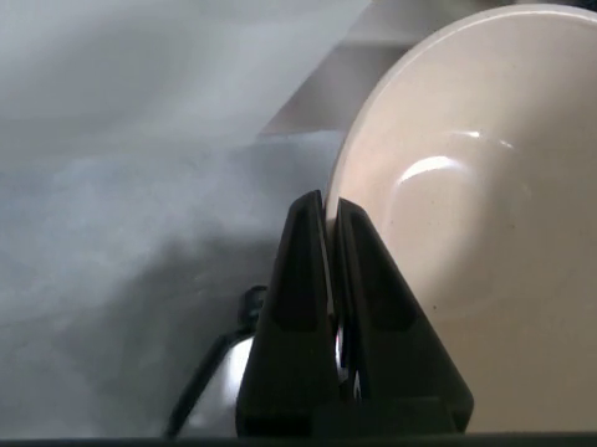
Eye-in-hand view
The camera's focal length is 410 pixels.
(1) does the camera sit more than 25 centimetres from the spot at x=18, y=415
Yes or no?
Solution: yes
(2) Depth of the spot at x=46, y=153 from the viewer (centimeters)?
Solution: 45.9 centimetres
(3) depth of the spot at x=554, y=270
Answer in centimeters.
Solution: 16.8 centimetres
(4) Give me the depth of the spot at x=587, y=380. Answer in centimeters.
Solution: 14.2 centimetres
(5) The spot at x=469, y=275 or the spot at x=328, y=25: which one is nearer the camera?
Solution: the spot at x=469, y=275
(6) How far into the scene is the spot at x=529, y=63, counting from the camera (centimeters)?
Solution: 14.1 centimetres
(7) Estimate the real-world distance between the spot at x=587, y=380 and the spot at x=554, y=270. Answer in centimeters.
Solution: 4.5 centimetres
